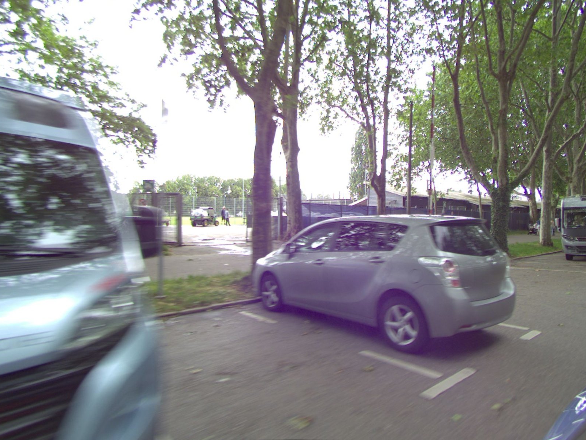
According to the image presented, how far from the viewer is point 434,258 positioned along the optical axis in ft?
13.3

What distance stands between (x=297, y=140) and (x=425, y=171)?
16.1 meters

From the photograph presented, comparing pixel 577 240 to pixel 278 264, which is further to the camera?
pixel 577 240

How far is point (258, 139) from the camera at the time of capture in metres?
7.97

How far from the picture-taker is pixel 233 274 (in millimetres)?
9030

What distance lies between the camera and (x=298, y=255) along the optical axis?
590 centimetres

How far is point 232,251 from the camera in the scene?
13829 mm

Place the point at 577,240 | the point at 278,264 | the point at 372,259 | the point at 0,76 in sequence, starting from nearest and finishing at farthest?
the point at 0,76 → the point at 372,259 → the point at 278,264 → the point at 577,240

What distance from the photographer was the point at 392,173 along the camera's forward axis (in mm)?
29272

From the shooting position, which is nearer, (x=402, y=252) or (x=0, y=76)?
(x=0, y=76)

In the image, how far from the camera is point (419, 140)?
90.5 ft

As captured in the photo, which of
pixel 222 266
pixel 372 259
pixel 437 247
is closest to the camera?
pixel 437 247

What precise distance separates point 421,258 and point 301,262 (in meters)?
2.08

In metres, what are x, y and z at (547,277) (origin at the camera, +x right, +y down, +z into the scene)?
(7.12, 1.54, 10.14)

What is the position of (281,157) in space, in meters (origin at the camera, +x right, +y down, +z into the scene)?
(-0.60, -3.19, 19.10)

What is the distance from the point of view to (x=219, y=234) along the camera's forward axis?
76.6 ft

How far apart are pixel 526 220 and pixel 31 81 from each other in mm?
48822

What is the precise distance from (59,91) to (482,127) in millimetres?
32706

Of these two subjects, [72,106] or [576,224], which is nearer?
[72,106]

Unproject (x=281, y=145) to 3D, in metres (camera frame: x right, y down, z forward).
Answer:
(-0.58, -3.69, 18.81)

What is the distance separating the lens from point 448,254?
4013mm

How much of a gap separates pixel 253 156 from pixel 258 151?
0.60ft

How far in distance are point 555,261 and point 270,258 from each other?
518 inches
